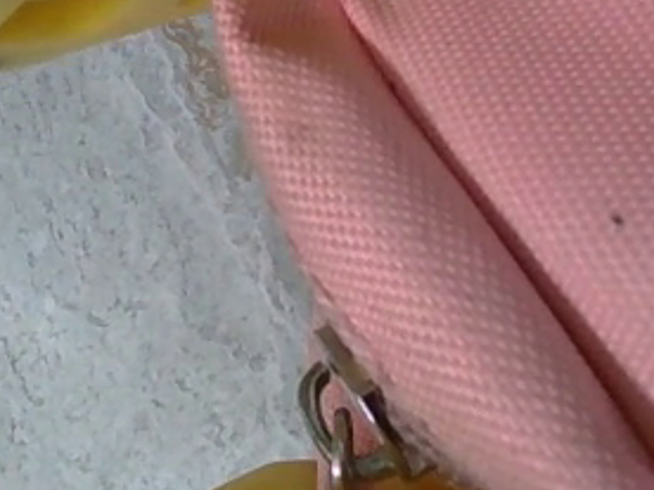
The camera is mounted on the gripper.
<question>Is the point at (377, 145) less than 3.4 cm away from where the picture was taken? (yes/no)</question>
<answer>no</answer>
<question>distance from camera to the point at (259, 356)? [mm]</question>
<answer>The camera is 164 mm from the point at (259, 356).</answer>
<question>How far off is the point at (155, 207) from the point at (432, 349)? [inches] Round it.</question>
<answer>Estimated: 5 in.</answer>
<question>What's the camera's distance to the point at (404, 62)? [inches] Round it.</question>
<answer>Estimated at 3 in.</answer>
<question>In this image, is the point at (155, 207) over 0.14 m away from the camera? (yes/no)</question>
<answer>yes</answer>
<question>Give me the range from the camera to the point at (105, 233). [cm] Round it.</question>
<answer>Its depth is about 18 cm.</answer>
